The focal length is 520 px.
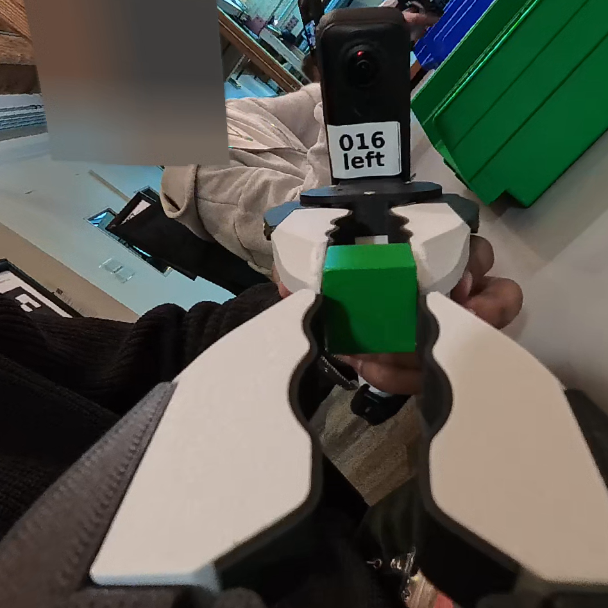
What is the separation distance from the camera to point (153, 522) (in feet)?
0.236

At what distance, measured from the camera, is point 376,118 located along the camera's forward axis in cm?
26.7

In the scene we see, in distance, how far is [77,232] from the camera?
4.648 metres

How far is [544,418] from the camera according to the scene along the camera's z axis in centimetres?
8.3

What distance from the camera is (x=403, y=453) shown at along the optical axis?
67.57 inches

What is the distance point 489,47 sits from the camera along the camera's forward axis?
0.506m

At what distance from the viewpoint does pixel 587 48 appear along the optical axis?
0.326m

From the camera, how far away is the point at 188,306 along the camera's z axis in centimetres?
492.8

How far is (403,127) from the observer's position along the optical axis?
0.881ft
